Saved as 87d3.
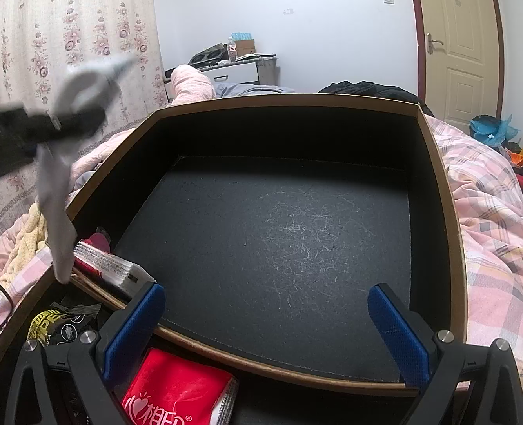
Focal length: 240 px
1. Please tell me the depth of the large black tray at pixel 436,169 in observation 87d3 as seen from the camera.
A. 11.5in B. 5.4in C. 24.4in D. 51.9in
B.
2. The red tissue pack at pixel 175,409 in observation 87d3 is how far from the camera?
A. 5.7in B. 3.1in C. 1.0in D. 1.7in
B.
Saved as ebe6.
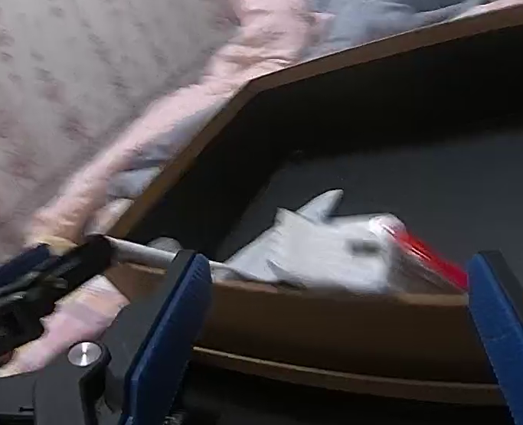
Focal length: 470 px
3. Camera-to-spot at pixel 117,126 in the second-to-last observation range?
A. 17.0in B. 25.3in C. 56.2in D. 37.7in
C.
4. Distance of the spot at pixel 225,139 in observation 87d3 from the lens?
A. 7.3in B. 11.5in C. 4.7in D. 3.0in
B.
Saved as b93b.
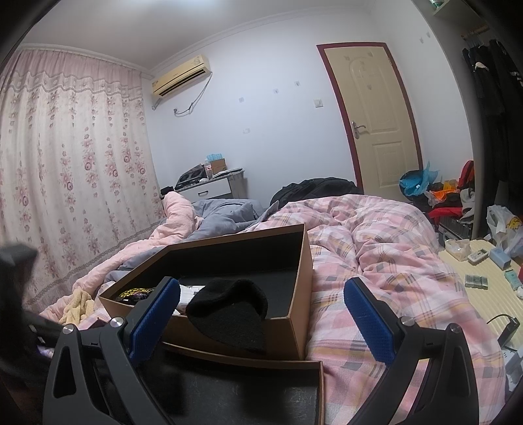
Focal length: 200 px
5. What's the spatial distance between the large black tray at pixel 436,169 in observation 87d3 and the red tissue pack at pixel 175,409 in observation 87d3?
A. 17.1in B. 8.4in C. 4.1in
B.
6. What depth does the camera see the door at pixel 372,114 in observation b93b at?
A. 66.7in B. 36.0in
A.
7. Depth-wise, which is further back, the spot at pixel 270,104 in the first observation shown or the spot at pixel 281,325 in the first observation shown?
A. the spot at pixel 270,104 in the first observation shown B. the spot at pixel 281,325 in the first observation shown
A.
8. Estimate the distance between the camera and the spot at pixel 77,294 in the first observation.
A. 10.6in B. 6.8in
B.
